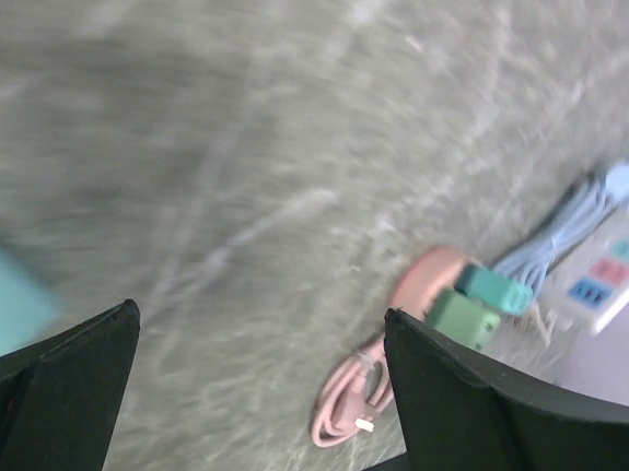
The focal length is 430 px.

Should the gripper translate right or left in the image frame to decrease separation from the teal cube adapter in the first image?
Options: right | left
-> right
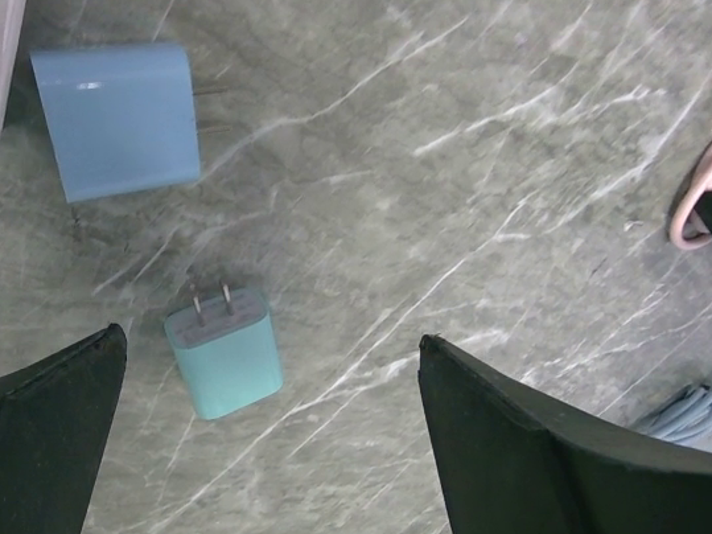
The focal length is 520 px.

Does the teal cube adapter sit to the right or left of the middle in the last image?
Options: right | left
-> left
